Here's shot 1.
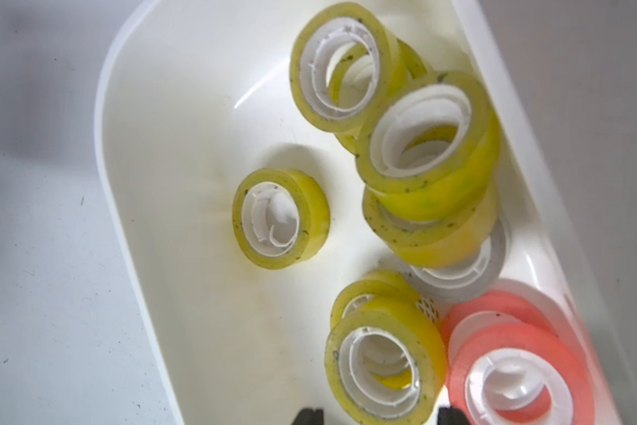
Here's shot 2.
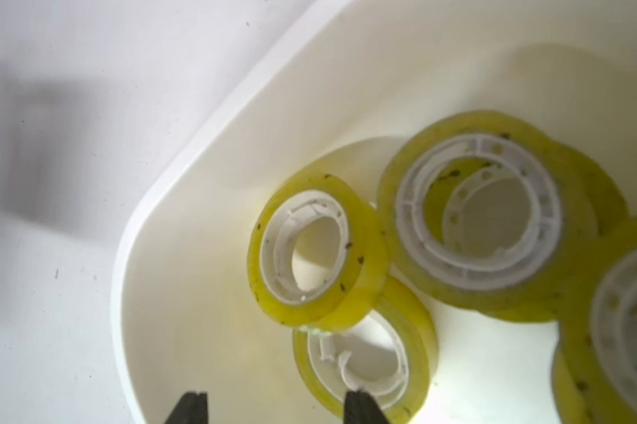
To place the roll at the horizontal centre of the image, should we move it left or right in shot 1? left
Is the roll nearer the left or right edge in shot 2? right
